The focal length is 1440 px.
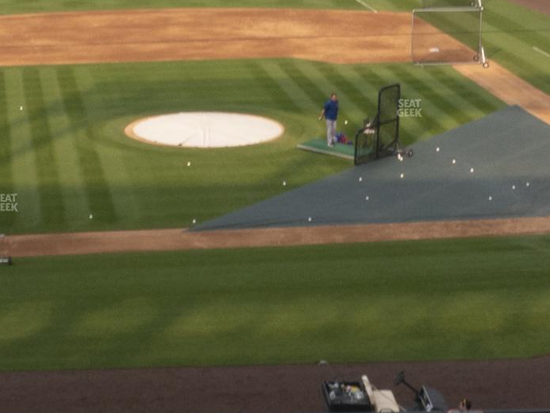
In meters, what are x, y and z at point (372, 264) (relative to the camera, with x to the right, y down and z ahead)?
(1.77, 1.05, 26.42)

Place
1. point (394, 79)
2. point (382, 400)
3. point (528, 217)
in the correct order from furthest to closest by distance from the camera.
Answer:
point (394, 79), point (528, 217), point (382, 400)

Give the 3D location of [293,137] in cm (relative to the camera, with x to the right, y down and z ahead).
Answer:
(43, -166, 3469)

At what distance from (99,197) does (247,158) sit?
14.3 feet

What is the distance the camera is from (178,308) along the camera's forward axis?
24212mm

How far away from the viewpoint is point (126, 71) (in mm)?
41209

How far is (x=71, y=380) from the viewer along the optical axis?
2142 cm

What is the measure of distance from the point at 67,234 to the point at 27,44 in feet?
61.5

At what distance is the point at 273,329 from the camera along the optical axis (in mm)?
23375

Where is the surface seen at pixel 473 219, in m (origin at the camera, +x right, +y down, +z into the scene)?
(3.96, 0.25, 29.08)

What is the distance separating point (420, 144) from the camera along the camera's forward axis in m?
34.0

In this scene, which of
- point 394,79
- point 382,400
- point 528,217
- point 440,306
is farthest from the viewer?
point 394,79

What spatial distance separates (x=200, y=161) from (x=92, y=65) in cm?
1055

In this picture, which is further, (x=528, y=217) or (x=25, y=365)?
(x=528, y=217)

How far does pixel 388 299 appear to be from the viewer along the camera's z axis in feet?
81.2

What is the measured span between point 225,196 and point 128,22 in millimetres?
19839

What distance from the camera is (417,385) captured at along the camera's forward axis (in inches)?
841

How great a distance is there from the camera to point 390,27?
48599 mm

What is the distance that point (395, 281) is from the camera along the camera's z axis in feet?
83.9

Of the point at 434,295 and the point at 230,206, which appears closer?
the point at 434,295

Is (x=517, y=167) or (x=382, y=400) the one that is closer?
(x=382, y=400)

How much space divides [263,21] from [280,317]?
86.7 feet

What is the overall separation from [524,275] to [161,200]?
794cm
